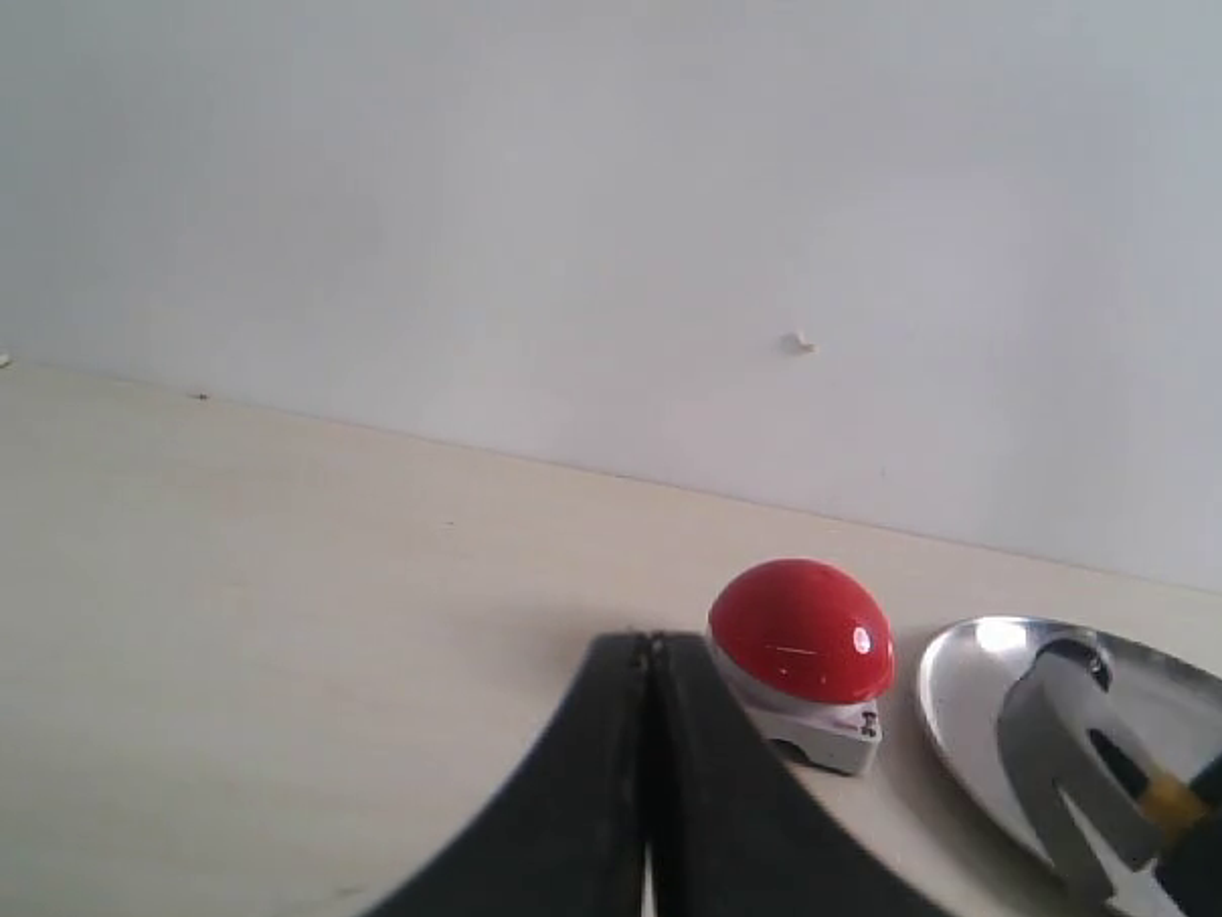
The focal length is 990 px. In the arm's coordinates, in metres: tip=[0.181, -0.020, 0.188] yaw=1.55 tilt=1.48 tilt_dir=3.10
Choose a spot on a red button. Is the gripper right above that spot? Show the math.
Red button: pixel (802, 630)
Spot straight below the gripper: below the picture
Error right in the picture: about 0.110 m
Error up in the picture: about 0.270 m
Picture right, in the arm's axes = (cos(yaw), sin(yaw)) = (cos(1.55), sin(1.55)) = (0.021, 1.000)
Picture up, in the arm's axes = (-sin(yaw), cos(yaw)) = (-1.000, 0.021)
Move = error right * picture right + error up * picture up = 0.110 * (0.021, 1.000) + 0.270 * (-1.000, 0.021) = (-0.268, 0.116) m
Target = tip + move = (0.181, -0.020) + (-0.268, 0.116) = (-0.087, 0.096) m
Length of the move = sqrt((-0.268)^2 + 0.116^2) = 0.292 m
Lined up (within 0.02 m)? 0.292 >= 0.02, so no
